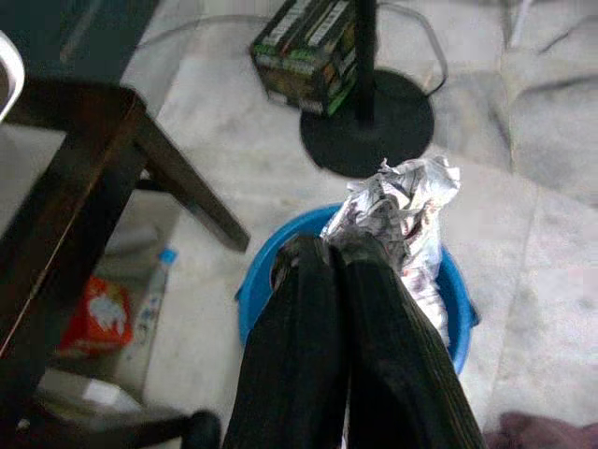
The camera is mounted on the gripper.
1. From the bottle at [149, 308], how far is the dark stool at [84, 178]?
46.2 cm.
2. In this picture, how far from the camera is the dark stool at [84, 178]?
34.6 cm.
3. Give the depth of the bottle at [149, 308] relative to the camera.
74.8 cm.
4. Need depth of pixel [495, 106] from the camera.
78.3 cm.
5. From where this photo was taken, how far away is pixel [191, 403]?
66.9 cm.
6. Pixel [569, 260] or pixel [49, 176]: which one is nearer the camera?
Pixel [49, 176].
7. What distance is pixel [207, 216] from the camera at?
59.2 cm.
